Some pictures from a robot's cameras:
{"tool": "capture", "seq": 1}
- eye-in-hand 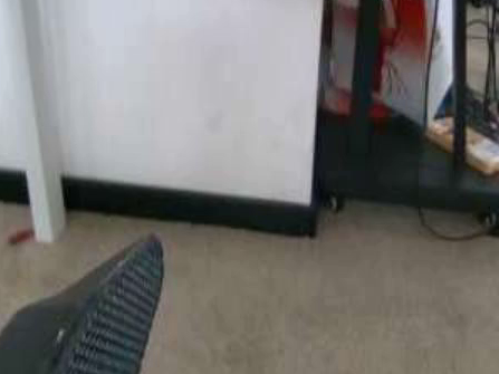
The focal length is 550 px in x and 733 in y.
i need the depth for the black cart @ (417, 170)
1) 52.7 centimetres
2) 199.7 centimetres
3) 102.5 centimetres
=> 3
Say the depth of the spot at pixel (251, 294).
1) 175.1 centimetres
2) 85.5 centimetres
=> 2
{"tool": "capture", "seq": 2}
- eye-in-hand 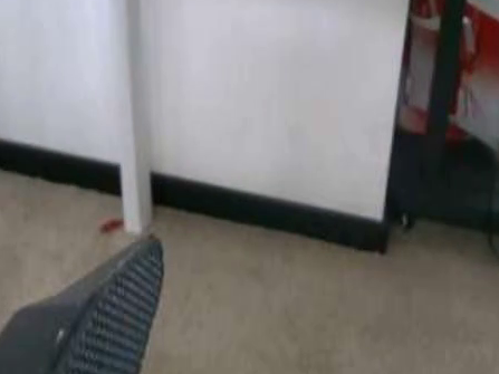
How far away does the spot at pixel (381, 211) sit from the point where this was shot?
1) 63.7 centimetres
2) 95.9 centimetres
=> 2
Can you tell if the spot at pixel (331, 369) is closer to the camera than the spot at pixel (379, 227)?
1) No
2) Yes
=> 2
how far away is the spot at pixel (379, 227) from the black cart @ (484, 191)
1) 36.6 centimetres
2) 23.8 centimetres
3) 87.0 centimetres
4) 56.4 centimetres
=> 2
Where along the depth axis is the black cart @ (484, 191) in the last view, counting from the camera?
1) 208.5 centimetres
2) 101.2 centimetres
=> 2
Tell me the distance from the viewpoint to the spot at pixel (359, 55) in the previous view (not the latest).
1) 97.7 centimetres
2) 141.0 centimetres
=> 1
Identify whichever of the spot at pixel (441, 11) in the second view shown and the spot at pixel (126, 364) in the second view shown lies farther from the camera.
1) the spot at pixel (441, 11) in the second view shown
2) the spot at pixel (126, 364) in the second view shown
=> 1
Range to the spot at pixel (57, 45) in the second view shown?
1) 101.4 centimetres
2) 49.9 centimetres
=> 1
